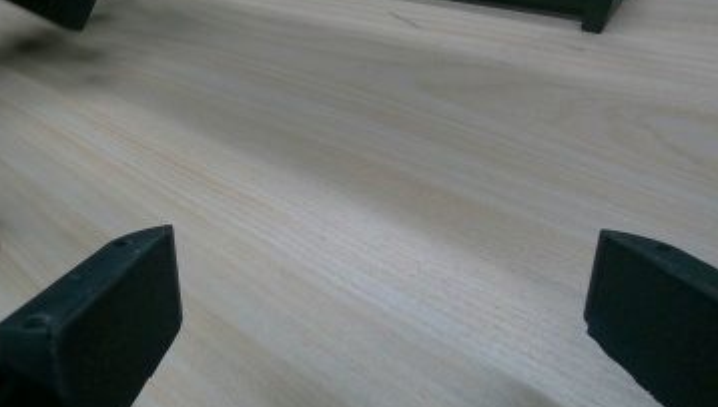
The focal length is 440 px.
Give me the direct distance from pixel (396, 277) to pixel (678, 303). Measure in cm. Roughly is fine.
8 cm
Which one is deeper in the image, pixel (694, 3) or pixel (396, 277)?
Pixel (694, 3)
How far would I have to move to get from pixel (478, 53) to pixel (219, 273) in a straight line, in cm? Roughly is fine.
16 cm
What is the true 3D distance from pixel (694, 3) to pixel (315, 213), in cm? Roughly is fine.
22 cm
